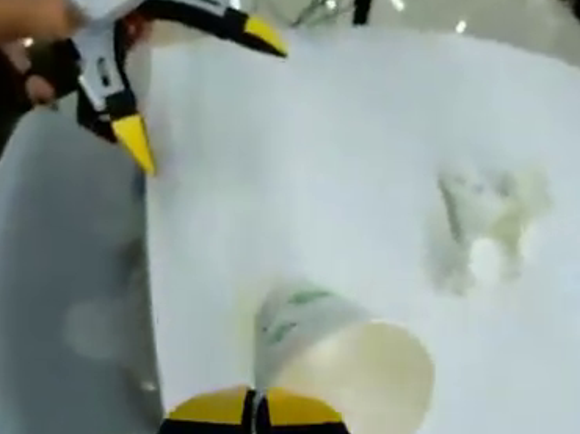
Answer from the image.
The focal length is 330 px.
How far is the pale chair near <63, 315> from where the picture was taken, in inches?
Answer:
9.9 inches
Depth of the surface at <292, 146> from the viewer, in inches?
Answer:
15.9 inches
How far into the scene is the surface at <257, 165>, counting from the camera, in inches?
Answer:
15.4 inches
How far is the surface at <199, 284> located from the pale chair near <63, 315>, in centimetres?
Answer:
14.9 centimetres
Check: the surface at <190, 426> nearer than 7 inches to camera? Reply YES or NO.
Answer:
YES
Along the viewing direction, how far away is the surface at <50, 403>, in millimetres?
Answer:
211 millimetres
